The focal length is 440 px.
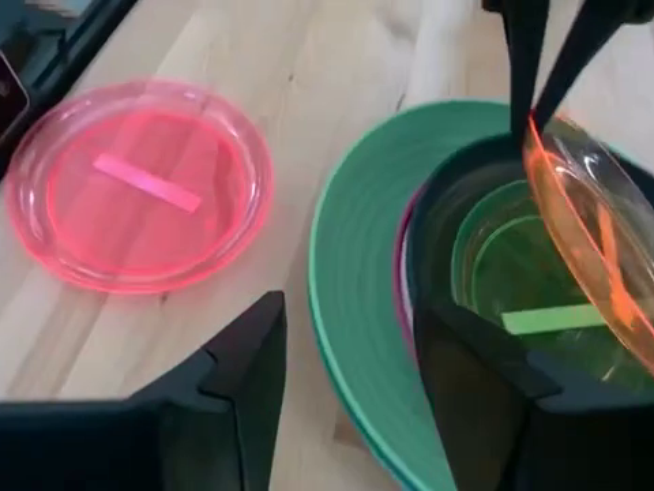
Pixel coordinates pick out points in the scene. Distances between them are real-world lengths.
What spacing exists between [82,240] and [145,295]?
52 mm

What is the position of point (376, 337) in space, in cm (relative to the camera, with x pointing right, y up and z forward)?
(2.4, -4.6, 22.1)

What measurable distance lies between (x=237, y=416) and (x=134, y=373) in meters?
0.19

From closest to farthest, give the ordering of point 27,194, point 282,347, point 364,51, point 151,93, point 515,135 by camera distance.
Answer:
1. point 282,347
2. point 515,135
3. point 27,194
4. point 151,93
5. point 364,51

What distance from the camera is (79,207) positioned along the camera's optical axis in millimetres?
261

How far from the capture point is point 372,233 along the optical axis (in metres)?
0.26

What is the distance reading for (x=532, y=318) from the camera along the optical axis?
229 mm

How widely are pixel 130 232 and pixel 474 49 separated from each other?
343 millimetres

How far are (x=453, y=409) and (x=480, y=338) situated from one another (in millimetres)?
15

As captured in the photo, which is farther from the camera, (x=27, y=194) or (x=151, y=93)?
(x=151, y=93)

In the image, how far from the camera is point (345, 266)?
233mm

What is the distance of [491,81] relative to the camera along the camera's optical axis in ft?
1.28

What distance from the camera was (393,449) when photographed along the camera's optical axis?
183 millimetres

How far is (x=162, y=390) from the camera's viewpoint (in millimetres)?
60

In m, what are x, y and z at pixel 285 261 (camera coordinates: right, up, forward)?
(-0.026, -0.010, 0.271)

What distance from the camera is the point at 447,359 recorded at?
85mm

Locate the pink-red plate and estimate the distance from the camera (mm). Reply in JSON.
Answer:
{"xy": [141, 184], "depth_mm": 277}

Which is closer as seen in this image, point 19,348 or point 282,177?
point 19,348
